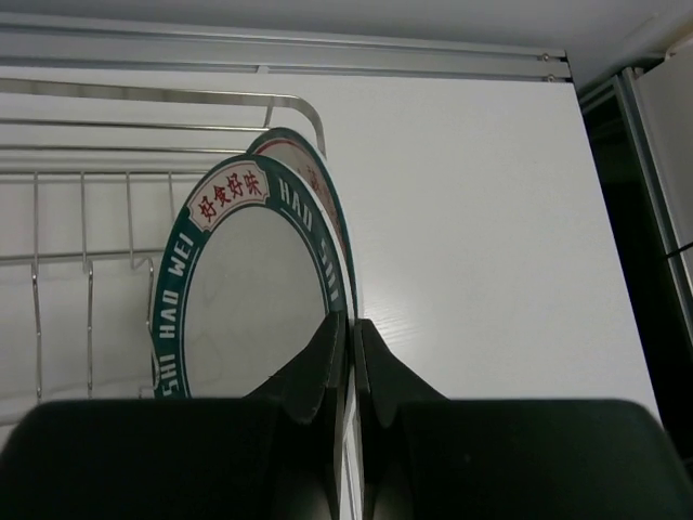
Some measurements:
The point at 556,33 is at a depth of 54.8 centimeters.
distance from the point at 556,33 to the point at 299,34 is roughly 34.4 centimeters
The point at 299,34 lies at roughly 43.5 centimeters from the camera.
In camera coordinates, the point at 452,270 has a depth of 42.6 centimeters.
